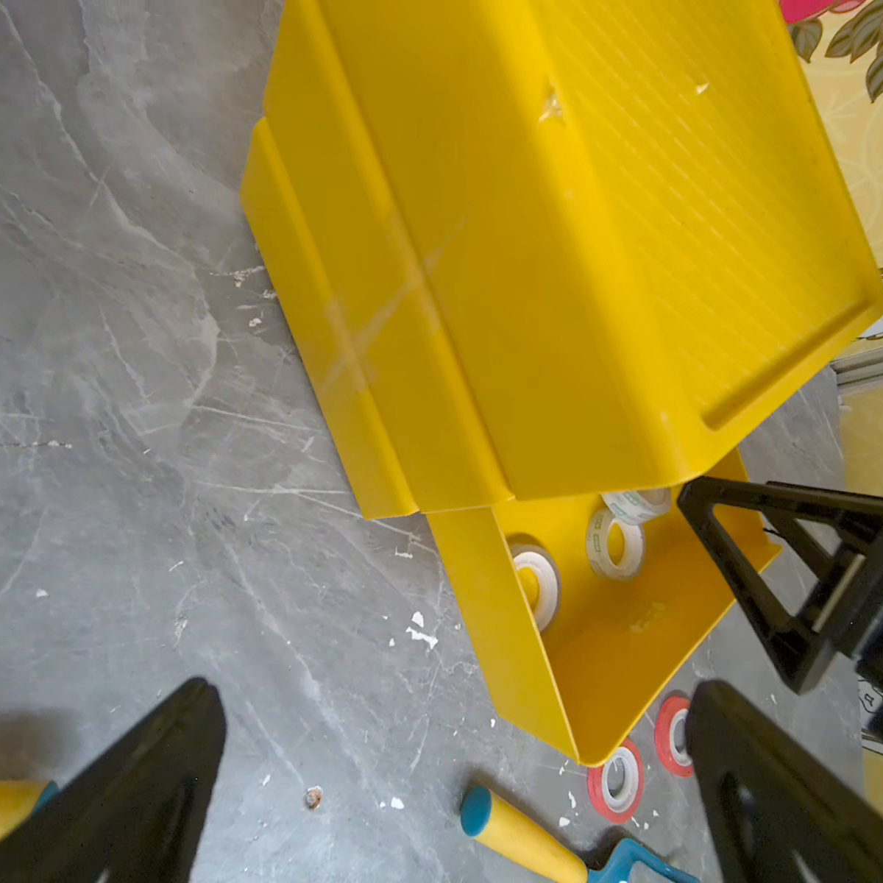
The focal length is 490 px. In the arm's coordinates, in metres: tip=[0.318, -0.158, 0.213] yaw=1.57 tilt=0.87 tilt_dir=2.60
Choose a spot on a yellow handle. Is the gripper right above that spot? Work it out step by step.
Yellow handle: at (491, 820)
Spot straight below the gripper: (250, 613)
Offset right in the image ≈ 0.140 m
Offset up in the image ≈ -0.115 m
Image right, in the arm's axes = (cos(yaw), sin(yaw)) = (cos(1.57), sin(1.57)) = (0.001, 1.000)
Image up, in the arm's axes = (-sin(yaw), cos(yaw)) = (-1.000, 0.001)
Move = offset right × image right + offset up × image up = 0.140 × (0.001, 1.000) + (-0.115) × (-1.000, 0.001) = (0.115, 0.140) m
Goal = tip + move = (0.318, -0.158) + (0.115, 0.140) = (0.433, -0.018) m
Distance to move = √(0.115² + 0.140²) = 0.181 m
Lined up (within 0.02 m)? 0.181 ≥ 0.02, so no
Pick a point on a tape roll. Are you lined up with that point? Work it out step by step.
Tape roll: at (608, 568)
Spot straight below the gripper: (250, 613)
Offset right in the image ≈ 0.190 m
Offset up in the image ≈ 0.020 m
Image right, in the arm's axes = (cos(yaw), sin(yaw)) = (cos(1.57), sin(1.57)) = (0.001, 1.000)
Image up, in the arm's axes = (-sin(yaw), cos(yaw)) = (-1.000, 0.001)
Move = offset right × image right + offset up × image up = 0.190 × (0.001, 1.000) + 0.020 × (-1.000, 0.001) = (-0.020, 0.190) m
Goal = tip + move = (0.318, -0.158) + (-0.020, 0.190) = (0.298, 0.032) m
Distance to move = √((-0.020)² + 0.190²) = 0.191 m
Lined up (within 0.02 m)? 0.191 ≥ 0.02, so no
